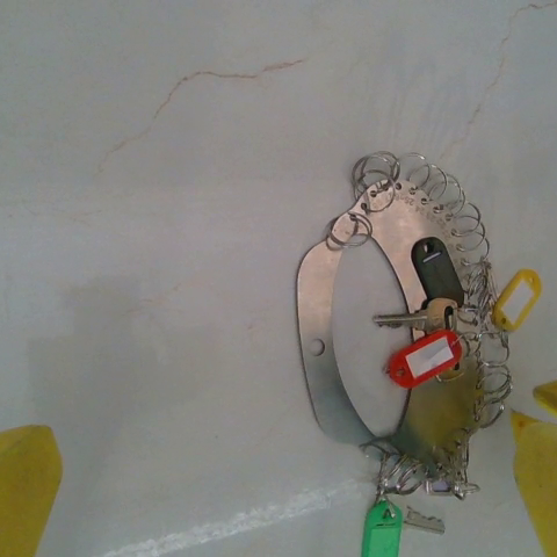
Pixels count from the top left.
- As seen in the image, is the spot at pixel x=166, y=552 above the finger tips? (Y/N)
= N.
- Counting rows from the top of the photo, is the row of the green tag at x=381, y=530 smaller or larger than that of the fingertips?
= Larger.
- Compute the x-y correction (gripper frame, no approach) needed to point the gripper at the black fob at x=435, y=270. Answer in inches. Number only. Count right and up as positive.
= [3.5, -1.6]
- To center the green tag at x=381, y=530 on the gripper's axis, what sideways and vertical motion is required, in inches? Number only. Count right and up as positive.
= [2.1, -6.4]
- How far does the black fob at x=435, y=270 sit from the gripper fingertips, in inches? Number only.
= 7.9
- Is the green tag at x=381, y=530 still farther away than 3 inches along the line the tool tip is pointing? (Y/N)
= Y.
